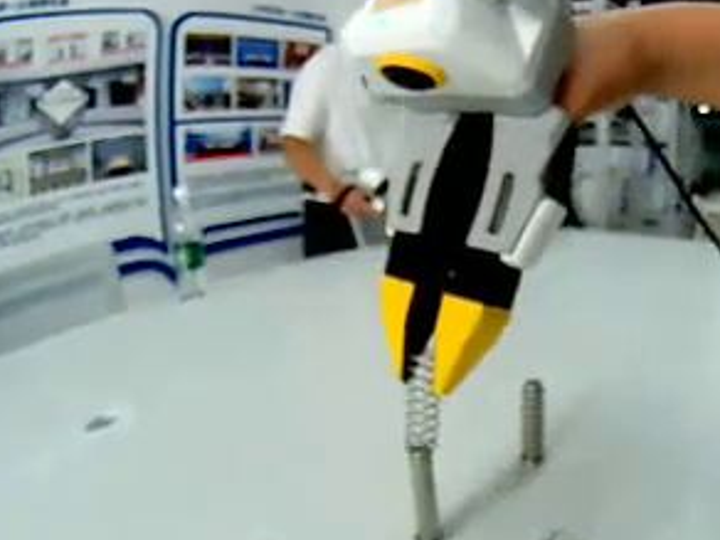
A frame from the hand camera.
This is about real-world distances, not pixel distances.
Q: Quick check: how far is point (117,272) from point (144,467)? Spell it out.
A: seventy-seven centimetres
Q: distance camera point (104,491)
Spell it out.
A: thirty-three centimetres
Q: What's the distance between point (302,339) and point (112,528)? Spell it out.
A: thirty-eight centimetres
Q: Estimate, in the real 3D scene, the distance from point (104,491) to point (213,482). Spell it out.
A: nine centimetres
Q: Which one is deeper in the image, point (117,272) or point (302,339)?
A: point (117,272)
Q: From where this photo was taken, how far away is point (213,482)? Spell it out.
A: thirty-three centimetres
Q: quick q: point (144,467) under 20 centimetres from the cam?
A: no
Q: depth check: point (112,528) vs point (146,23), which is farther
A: point (146,23)
